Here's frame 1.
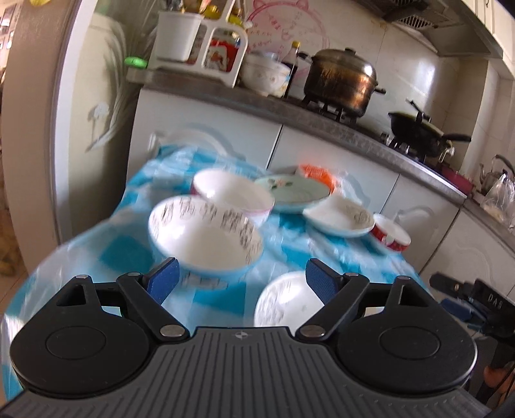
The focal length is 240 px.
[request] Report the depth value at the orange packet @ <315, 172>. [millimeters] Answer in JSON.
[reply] {"answer_mm": 572}
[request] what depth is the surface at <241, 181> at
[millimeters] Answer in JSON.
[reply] {"answer_mm": 381}
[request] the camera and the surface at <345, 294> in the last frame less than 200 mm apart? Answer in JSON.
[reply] {"answer": true}
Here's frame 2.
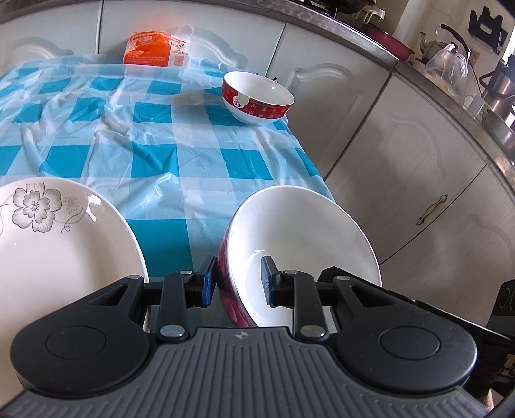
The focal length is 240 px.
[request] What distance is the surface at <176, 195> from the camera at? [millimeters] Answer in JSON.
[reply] {"answer_mm": 224}
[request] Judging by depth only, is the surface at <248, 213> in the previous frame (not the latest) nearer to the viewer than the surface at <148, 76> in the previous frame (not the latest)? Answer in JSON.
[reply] {"answer": true}
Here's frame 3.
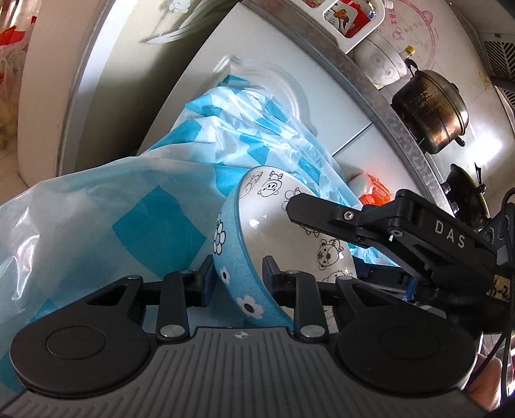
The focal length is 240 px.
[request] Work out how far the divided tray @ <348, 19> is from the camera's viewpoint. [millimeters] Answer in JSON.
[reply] {"answer_mm": 299}
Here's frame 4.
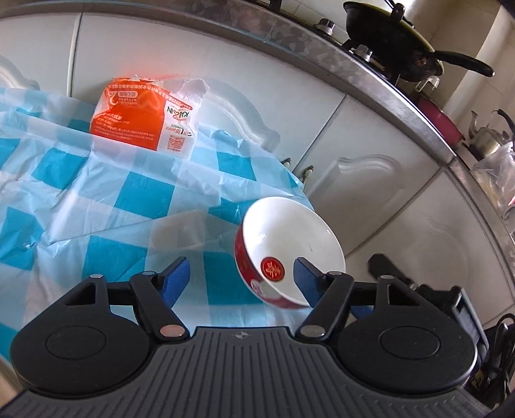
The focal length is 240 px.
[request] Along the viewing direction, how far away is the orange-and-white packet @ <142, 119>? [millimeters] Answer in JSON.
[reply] {"answer_mm": 233}
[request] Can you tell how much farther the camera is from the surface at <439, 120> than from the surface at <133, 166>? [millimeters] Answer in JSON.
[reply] {"answer_mm": 267}
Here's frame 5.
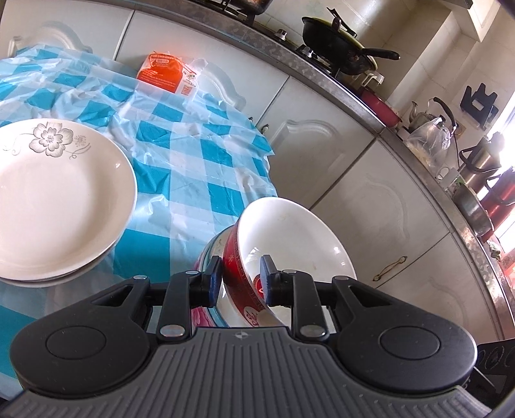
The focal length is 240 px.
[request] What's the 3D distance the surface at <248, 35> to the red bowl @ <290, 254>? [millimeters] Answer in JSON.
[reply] {"answer_mm": 437}
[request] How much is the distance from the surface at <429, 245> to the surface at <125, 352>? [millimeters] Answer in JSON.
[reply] {"answer_mm": 732}
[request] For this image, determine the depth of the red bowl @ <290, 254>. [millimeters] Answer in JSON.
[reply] {"answer_mm": 199}
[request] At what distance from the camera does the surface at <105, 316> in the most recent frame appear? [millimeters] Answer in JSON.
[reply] {"answer_mm": 60}
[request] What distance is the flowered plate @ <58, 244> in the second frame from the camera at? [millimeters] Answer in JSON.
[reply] {"answer_mm": 137}
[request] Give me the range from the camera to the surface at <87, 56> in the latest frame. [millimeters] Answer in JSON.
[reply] {"answer_mm": 342}
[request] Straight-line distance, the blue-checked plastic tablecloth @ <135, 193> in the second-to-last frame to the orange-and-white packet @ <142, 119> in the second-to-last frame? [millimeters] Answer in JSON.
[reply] {"answer_mm": 84}
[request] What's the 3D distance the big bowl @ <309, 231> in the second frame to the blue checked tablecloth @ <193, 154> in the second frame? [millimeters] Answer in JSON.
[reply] {"answer_mm": 161}
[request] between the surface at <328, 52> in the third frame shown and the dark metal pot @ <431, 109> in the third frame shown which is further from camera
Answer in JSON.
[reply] {"answer": "dark metal pot @ <431, 109> in the third frame shown"}
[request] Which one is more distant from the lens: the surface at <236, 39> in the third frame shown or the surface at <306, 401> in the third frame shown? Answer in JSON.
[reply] {"answer": "surface at <236, 39> in the third frame shown"}
